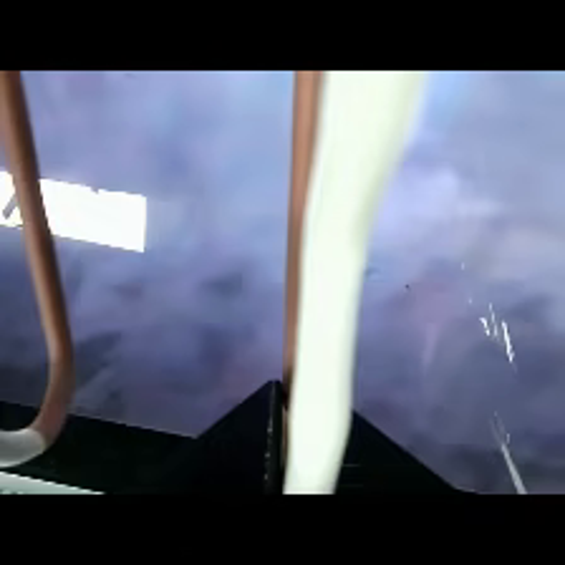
Check if pixel x=366, y=377 is closer to camera than pixel x=271, y=160. Reply YES or NO.
=> NO
Depth estimate for pixel x=278, y=298, please. No need to be exact. Tell me briefly.
=> Maybe 0.18 m.
Along the viewing direction, how far away is pixel x=377, y=331? No need to be exact. Tell me briefly.
=> Its depth is about 0.18 m.
What's the distance to pixel x=273, y=200 from the camera position? No need to be exact. Tell me briefly.
=> It's 0.17 m away.
Distance of pixel x=278, y=298 relative to pixel x=271, y=160? No need to be exact. Tell me briefly.
=> Close to 0.04 m.
